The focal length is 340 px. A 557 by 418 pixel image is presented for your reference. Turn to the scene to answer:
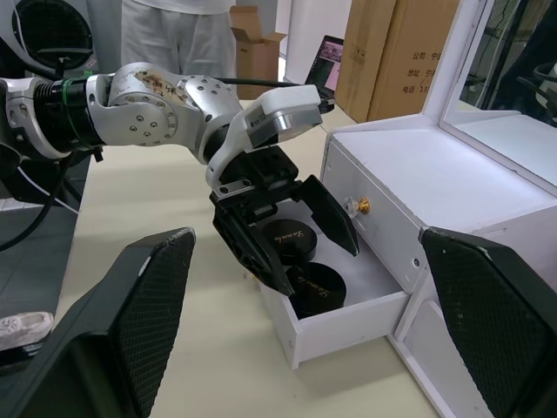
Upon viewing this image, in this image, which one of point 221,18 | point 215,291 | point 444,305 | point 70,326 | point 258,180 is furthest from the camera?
point 221,18

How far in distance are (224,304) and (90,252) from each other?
15.2 cm

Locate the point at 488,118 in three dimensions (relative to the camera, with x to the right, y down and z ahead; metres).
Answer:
(0.211, -0.089, 0.340)

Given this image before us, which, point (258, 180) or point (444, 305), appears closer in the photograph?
point (444, 305)

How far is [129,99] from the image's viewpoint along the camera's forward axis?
0.26m

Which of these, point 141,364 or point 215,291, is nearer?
point 141,364

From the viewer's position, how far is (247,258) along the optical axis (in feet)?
0.78

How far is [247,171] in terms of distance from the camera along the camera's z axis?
252 mm

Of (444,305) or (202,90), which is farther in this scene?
(202,90)

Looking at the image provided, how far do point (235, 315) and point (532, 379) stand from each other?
25.2 cm

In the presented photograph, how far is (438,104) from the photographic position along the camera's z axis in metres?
0.35

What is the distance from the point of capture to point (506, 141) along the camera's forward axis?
1.007ft

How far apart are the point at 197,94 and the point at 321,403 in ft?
0.84

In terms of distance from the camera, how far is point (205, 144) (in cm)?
28.8

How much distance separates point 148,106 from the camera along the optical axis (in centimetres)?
26.1

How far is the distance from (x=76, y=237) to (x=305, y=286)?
25.0 cm

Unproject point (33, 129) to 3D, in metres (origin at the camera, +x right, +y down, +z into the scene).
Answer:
(-0.189, -0.060, 0.260)

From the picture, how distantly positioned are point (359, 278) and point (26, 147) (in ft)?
0.98

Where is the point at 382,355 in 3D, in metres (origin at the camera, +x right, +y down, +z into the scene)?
(0.084, 0.121, 0.276)

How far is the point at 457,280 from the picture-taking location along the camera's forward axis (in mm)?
86

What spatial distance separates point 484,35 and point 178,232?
0.34m

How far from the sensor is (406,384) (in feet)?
0.84

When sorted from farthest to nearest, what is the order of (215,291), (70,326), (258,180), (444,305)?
1. (215,291)
2. (258,180)
3. (444,305)
4. (70,326)
